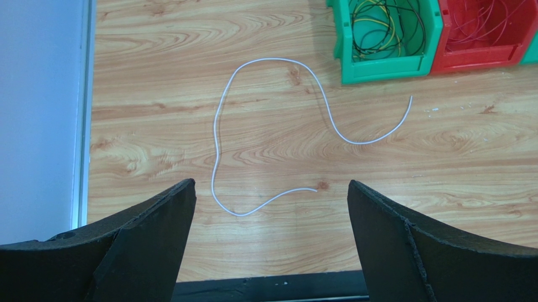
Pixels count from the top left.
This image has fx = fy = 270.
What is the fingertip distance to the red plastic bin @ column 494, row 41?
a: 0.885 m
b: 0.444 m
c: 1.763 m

b

